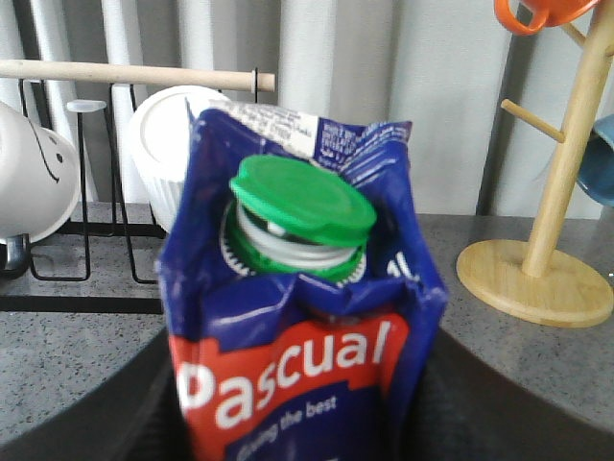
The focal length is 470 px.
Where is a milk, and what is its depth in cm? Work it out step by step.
Location: (296, 327)
Edge pixels: (158, 281), (441, 281)
Span in the image = 441 − 158 = 283 px
Real span ≈ 4.5 cm
Depth = focal length × real span ÷ span in the image = 470 × 4.5 ÷ 283 = 7.5 cm
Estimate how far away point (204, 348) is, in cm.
6.9
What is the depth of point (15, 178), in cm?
28.2
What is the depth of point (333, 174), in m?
0.10
